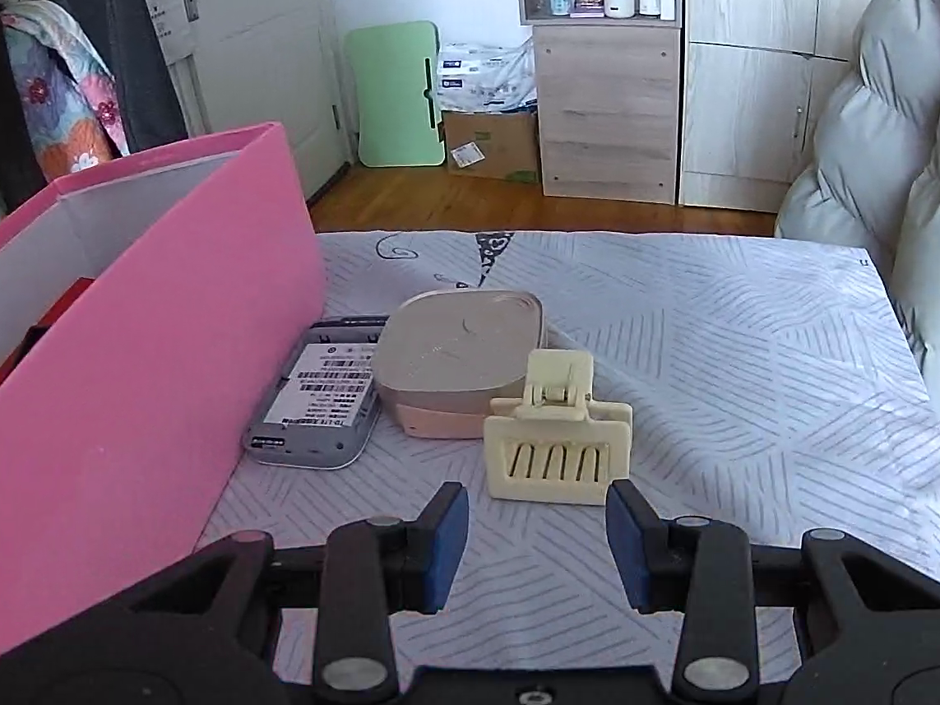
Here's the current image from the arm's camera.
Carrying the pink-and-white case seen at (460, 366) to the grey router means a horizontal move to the left in the frame.
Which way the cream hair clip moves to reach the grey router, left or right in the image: left.
